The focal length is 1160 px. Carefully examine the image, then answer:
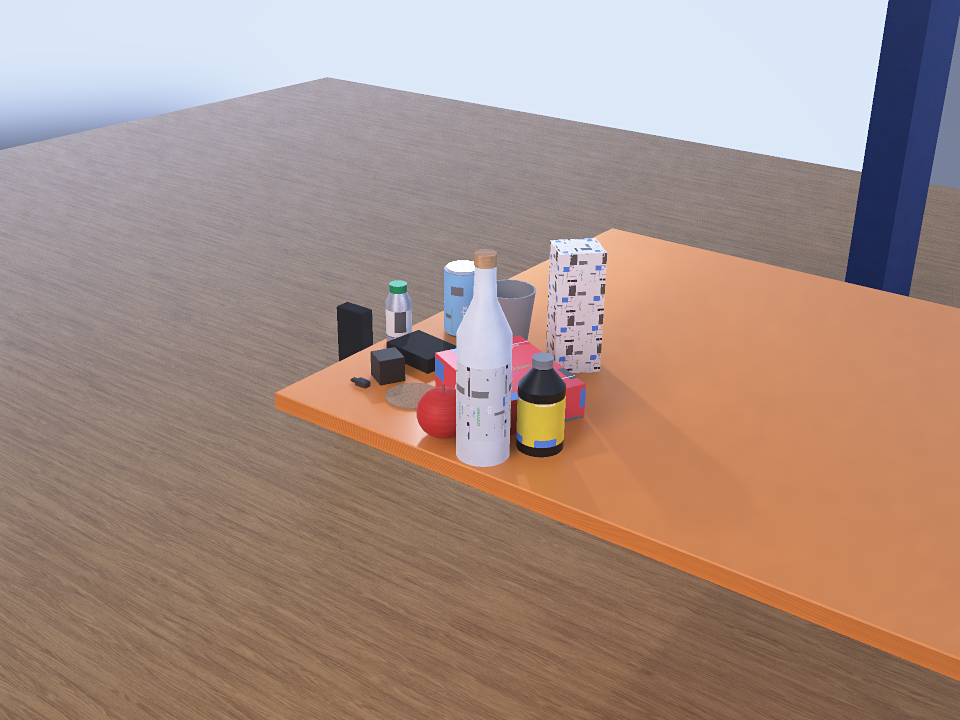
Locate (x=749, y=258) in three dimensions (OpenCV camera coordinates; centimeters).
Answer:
(109.0, -41.1, 468.4)

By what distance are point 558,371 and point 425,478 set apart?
1388 millimetres

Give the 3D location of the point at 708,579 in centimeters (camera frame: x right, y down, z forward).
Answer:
(28.0, 26.9, 142.1)

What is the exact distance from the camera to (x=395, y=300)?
1942 mm

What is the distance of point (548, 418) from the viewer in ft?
5.287

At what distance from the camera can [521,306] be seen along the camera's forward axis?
1908mm

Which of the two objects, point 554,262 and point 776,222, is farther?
point 776,222

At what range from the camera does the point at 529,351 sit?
1.826 meters

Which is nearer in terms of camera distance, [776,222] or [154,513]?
[154,513]

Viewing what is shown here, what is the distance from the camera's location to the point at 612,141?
6.372 m

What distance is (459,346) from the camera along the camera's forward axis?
1555mm

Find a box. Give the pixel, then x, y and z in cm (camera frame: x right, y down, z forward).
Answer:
[420, 349], at (-9.8, -1.7, 190.3)

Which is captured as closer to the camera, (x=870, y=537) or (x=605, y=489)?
(x=870, y=537)

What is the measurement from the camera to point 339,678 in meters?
2.367

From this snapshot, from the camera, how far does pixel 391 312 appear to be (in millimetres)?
1949

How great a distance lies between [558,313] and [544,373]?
0.835 ft

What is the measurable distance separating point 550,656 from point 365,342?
1.282 metres

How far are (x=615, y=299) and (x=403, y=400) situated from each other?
57.3 centimetres
